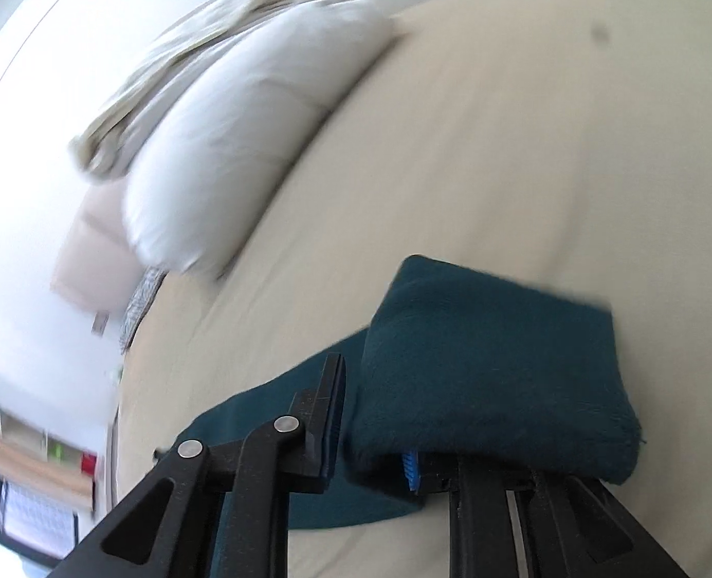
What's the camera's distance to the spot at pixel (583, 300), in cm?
12.2 cm
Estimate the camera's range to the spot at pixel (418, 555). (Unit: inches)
4.8 in
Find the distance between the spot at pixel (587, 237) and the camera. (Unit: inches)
5.1 in
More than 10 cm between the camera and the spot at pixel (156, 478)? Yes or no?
no
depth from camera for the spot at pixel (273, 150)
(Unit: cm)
44.2 cm
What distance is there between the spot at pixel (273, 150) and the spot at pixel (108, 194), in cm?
144.7 cm
